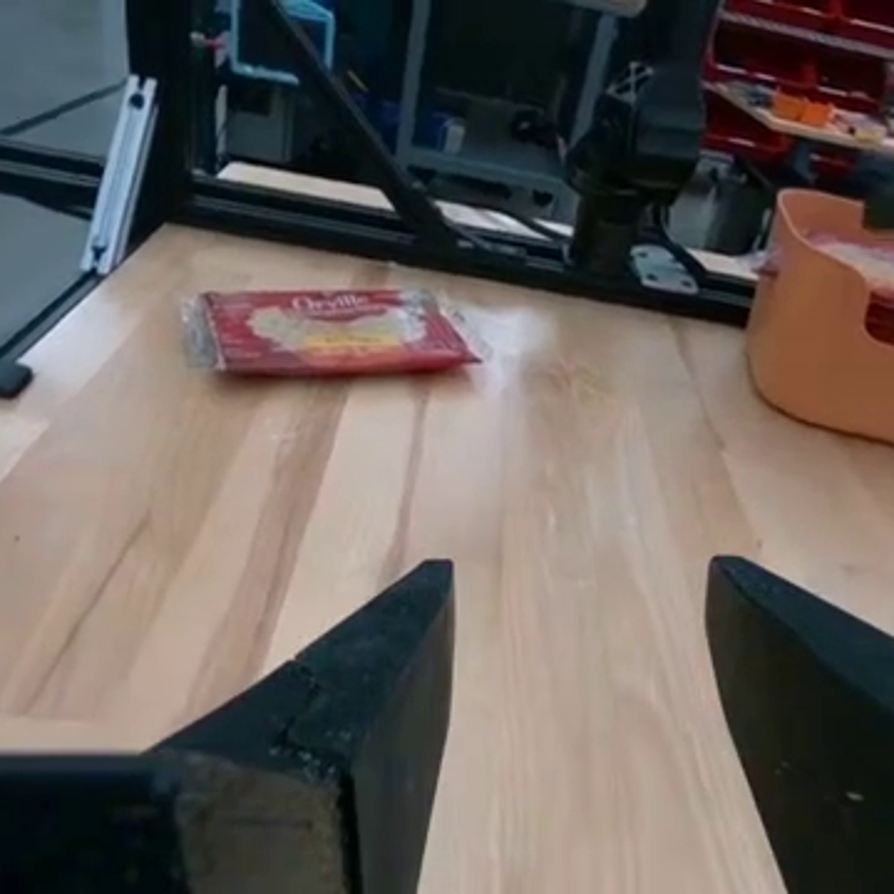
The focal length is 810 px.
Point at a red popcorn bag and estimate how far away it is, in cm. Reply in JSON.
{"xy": [343, 331], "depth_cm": 50.1}
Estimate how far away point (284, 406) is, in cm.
45.0
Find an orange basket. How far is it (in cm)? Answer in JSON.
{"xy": [857, 386], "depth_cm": 51.7}
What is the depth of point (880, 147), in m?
2.65
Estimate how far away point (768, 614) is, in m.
0.09
